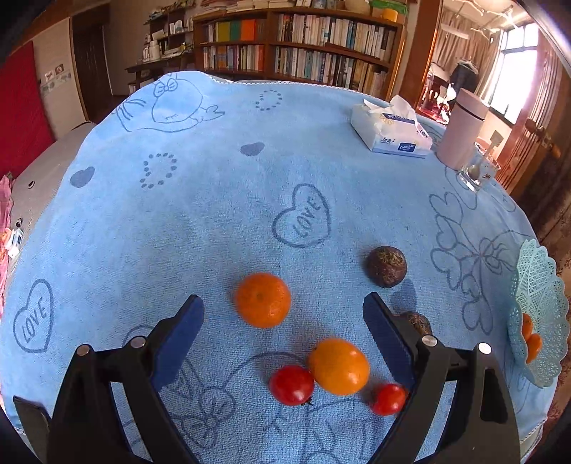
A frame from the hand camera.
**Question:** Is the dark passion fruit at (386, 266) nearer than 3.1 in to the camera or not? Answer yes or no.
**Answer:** no

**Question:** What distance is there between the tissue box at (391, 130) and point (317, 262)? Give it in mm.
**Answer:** Roughly 243 mm in a straight line.

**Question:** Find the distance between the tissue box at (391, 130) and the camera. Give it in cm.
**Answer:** The camera is 27.7 cm from the tissue box at (391, 130).

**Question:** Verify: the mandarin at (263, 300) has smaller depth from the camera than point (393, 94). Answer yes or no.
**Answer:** yes

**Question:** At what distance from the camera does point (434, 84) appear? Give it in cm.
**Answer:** It's about 182.1 cm away.

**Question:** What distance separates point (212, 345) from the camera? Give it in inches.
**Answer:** Close to 5.5 in.

